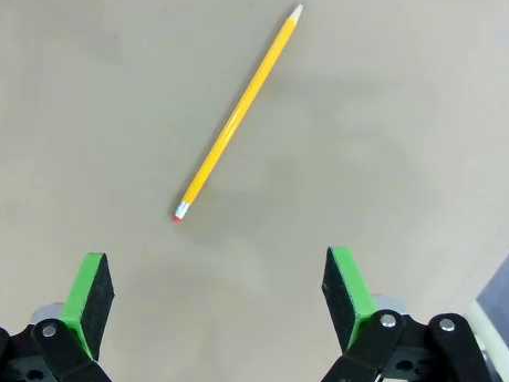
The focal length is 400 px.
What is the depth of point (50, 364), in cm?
8.2
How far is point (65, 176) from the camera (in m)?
0.296
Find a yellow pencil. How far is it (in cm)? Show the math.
Pixel: (289, 28)
Endpoints: (175, 222), (301, 6)
Apparent size = sqrt((301 - 175)**2 + (222 - 6)**2) = 250 px
Actual size ~ 18.2 cm
Depth = focal length * actual size / apparent size = 400 * 18.2 / 250 = 29.1 cm
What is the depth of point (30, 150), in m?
0.293
